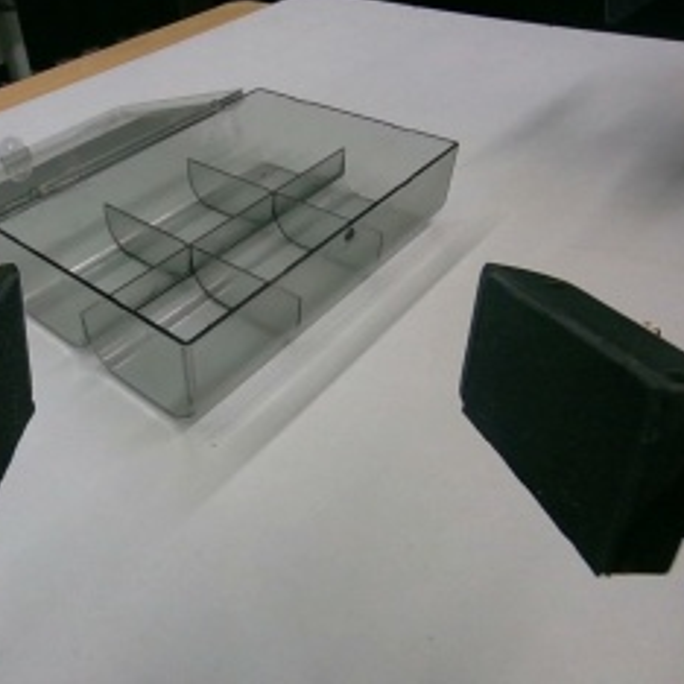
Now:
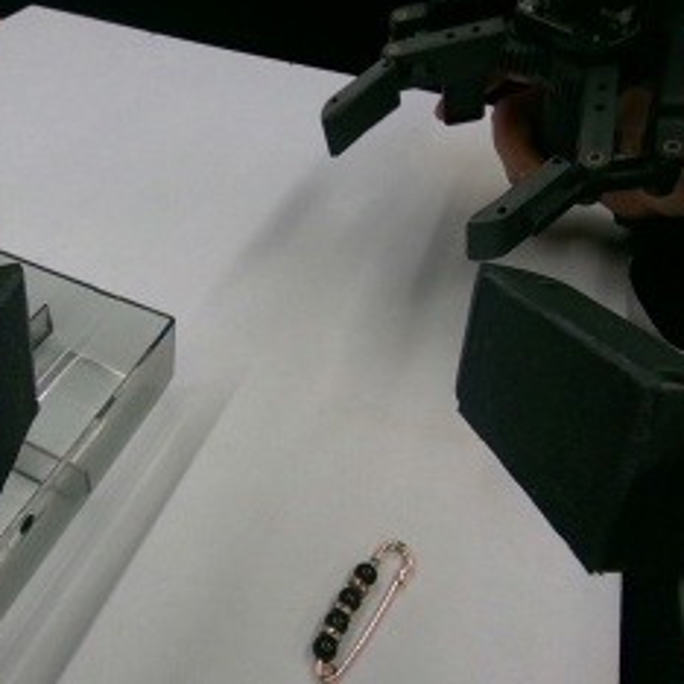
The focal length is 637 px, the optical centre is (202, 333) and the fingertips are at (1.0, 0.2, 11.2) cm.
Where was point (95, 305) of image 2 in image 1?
[387, 138]
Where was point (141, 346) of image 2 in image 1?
[426, 158]
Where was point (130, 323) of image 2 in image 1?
[416, 146]
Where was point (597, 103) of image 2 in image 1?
out of view
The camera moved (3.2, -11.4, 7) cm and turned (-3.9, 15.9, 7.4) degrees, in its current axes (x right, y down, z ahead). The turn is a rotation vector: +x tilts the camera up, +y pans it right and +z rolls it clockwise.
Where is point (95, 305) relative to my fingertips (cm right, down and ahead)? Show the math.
In image 1: (387, 138)
Lens distortion: small
Without the rotation = (387, 138) rotated by (3.9, -15.9, -7.4) degrees = (179, 86)
Parallax in y = 86 - 305 = -219 px
Pixels from centre = 86 - 333 = -247 px
Depth = (focal length * move down - pixels from centre * move ahead) / parallax = (637 * (-11.4) - (-247) * 7) / (-219) = (-7261.8 - (-1729)) / (-219) = -5532.8 / (-219) = 25.3 cm
Right of the camera = (x - centre x) * depth / focal length = (95 - 202) * 25.3 / 637 = -4.2 cm
Down from the camera = (y - centre y) * depth / focal length = (305 - 333) * 25.3 / 637 = -1.1 cm
From the fingertips = (right, down, depth) - fingertips = (-4.2, -1.1, 25.3) - (1.0, 0.2, 11.2) = (-5.2, -1.3, 14.1) cm
Between the fingers? no
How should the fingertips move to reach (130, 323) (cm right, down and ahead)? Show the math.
In image 1: (416, 146)
Lens distortion: small
Without the rotation = (416, 146) rotated by (3.9, -15.9, -7.4) degrees = (207, 93)
Parallax in y = 93 - 323 = -230 px
Pixels from centre = 93 - 333 = -240 px
Depth = (focal length * move down - pixels from centre * move ahead) / parallax = (637 * (-11.4) - (-240) * 7) / (-230) = (-7261.8 - (-1680)) / (-230) = -5581.8 / (-230) = 24.3 cm
Right of the camera = (x - centre x) * depth / focal length = (130 - 202) * 24.3 / 637 = -2.7 cm
Down from the camera = (y - centre y) * depth / focal length = (323 - 333) * 24.3 / 637 = -0.4 cm
From the fingertips = (right, down, depth) - fingertips = (-2.7, -0.4, 24.3) - (1.0, 0.2, 11.2) = (-3.7, -0.6, 13.1) cm
Between the fingers? no
